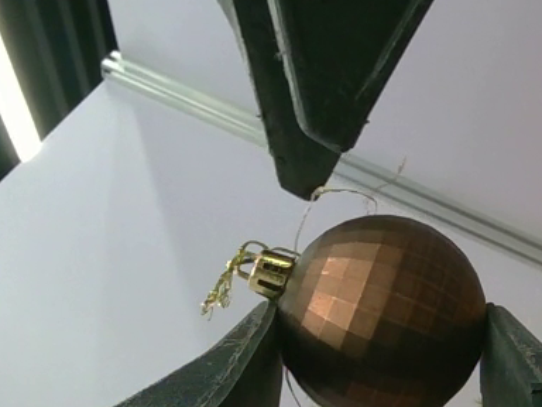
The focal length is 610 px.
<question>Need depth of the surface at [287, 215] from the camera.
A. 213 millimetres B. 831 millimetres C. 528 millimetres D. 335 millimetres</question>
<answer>B</answer>
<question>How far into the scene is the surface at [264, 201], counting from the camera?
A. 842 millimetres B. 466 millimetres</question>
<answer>A</answer>
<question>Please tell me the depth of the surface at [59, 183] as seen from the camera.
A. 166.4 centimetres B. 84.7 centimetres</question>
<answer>B</answer>
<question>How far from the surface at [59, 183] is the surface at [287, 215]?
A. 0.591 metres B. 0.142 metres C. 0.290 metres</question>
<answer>C</answer>
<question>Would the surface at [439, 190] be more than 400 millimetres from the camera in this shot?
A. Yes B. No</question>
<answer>A</answer>
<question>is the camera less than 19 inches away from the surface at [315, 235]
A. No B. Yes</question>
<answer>A</answer>
